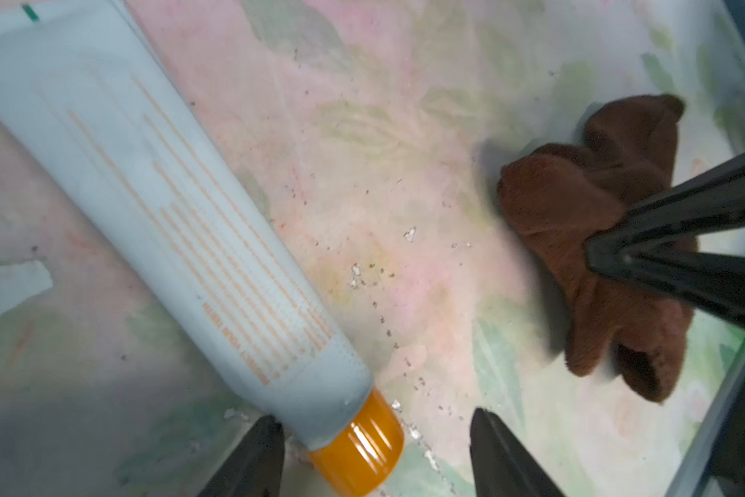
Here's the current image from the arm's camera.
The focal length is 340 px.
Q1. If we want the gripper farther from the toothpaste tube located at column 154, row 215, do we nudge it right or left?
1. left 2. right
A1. 2

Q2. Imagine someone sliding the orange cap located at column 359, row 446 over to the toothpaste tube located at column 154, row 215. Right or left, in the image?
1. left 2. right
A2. 1

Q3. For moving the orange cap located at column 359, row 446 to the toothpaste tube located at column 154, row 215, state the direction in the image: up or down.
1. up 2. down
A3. 1

